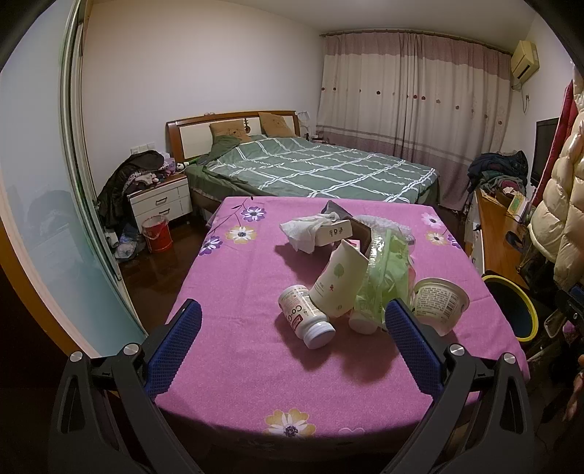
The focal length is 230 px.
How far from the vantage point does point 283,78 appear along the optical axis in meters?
2.592

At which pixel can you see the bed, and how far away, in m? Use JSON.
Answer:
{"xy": [321, 171], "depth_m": 1.637}

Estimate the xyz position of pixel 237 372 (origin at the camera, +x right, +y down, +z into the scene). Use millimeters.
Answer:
(-64, 161, 235)

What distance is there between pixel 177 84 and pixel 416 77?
2.989 m

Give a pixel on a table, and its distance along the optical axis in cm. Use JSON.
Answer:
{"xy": [233, 328], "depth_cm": 29.3}

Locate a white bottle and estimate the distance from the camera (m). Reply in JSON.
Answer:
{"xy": [305, 316], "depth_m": 0.261}

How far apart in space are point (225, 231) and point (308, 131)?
3.402 meters

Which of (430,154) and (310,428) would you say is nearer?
(310,428)

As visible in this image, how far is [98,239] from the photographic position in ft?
3.617

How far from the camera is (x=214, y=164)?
1847mm

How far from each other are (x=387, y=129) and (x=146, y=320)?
3.533 m

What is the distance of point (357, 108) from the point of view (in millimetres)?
2902

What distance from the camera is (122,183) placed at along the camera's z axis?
146.4 cm

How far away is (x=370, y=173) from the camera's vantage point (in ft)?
5.258

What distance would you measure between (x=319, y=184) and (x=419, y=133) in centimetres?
226.3

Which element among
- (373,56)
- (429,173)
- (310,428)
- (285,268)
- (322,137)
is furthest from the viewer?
(322,137)

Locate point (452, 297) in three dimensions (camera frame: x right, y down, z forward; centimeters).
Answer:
(21.2, 7.5, 23.0)

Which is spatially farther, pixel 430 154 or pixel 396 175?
pixel 430 154

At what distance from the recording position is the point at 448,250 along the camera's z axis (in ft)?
1.475

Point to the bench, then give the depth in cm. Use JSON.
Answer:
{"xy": [233, 346], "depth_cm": 26.8}

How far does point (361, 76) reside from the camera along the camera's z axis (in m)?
2.602
